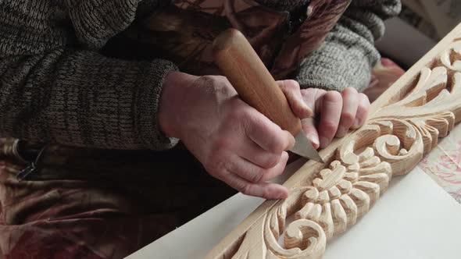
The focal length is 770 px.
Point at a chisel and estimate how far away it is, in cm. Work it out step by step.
Location: (258, 86)
Edge pixels: (219, 35), (319, 161)
Size in pixels = sqrt((319 - 219)^2 + (161 - 35)^2) = 161 px
Actual size: about 15.5 cm
Distance = focal length * actual size / size in pixels = 770 * 15.5 / 161 = 74.1 cm
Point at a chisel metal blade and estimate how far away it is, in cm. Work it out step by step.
Location: (305, 148)
Edge pixels: (294, 137), (323, 163)
Size in pixels = sqrt((323 - 294)^2 + (163 - 137)^2) = 39 px
Actual size: about 4.0 cm
Distance = focal length * actual size / size in pixels = 770 * 4.0 / 39 = 79.0 cm
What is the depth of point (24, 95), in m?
0.876
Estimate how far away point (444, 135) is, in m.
0.824
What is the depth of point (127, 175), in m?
0.971
